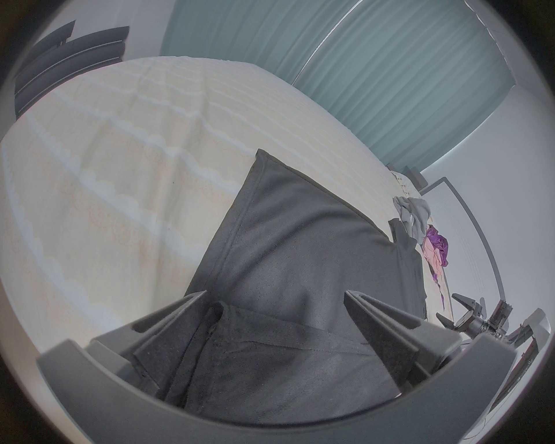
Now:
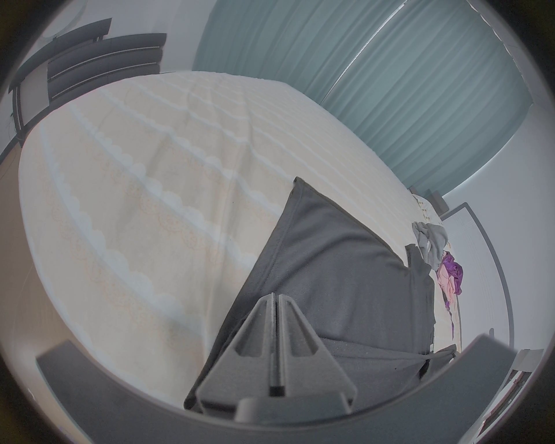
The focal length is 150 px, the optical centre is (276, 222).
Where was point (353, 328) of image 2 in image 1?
[340, 320]
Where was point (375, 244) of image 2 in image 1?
[356, 220]
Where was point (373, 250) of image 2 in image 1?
[355, 227]
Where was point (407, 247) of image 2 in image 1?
[390, 222]
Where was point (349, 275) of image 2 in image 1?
[329, 258]
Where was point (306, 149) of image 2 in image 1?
[272, 123]
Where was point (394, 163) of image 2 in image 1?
[370, 142]
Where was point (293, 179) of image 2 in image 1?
[255, 152]
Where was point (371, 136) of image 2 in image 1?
[346, 114]
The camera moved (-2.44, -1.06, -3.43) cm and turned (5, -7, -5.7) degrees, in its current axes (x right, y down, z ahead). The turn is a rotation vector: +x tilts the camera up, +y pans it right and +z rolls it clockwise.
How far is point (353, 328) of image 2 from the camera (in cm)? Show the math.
Same point in image 1: (340, 320)
Lens distortion: too large to triangulate
Depth ≈ 14.9 cm
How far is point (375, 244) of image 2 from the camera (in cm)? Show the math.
Same point in image 1: (356, 220)
Lens distortion: too large to triangulate
Depth ≈ 25.8 cm
